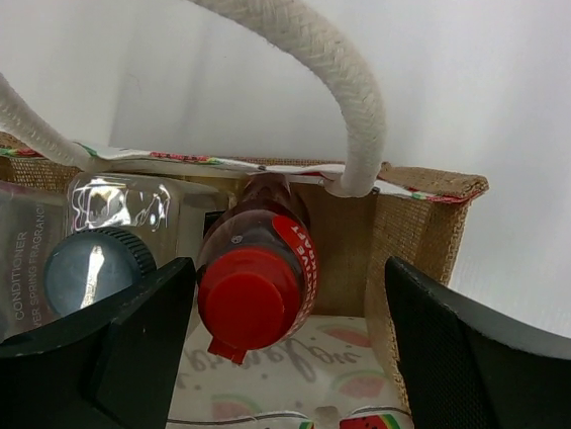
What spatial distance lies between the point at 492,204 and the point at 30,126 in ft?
0.984

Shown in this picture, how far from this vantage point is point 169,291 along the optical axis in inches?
4.67

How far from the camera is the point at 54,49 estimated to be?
0.306 metres

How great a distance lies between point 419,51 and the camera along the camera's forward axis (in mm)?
300

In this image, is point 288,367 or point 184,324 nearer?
point 184,324

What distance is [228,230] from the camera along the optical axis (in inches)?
5.46

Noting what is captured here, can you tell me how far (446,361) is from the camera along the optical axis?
0.090 metres

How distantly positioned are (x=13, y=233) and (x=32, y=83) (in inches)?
8.76

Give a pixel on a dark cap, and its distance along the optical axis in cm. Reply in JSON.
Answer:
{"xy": [93, 266], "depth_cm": 12.6}

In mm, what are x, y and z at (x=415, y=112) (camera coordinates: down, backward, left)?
(-78, -301, -100)

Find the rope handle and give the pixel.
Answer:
[288,44]

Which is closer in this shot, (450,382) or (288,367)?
(450,382)

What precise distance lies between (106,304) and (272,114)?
0.231 meters

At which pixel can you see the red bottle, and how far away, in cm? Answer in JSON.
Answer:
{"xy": [255, 281], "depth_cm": 10.6}

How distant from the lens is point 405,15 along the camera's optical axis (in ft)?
0.985

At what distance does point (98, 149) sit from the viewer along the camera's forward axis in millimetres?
156

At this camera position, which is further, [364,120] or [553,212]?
[553,212]

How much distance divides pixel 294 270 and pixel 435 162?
0.723ft

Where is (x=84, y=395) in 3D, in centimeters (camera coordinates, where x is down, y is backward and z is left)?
(3.3, -7.2, 3.7)

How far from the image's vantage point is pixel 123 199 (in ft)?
0.471
